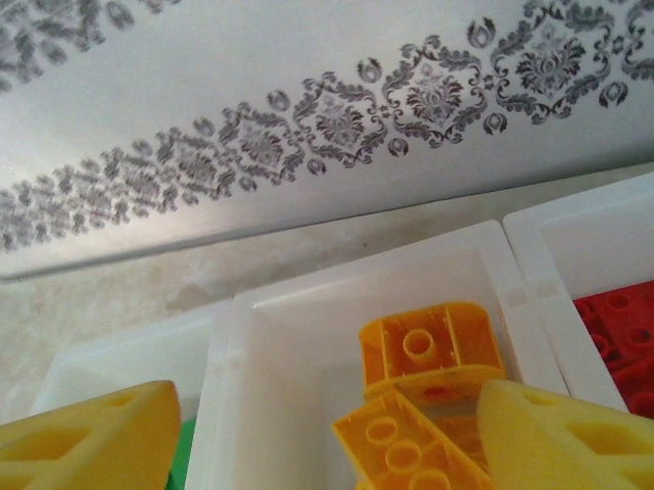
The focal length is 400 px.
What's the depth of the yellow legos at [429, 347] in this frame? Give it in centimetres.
17.2 centimetres
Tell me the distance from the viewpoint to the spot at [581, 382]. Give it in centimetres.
11.1 centimetres
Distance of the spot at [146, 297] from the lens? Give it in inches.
13.8 inches
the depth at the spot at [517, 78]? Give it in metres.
0.215 metres
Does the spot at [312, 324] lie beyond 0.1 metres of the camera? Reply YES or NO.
YES
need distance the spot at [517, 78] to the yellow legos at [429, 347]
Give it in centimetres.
15.3 centimetres
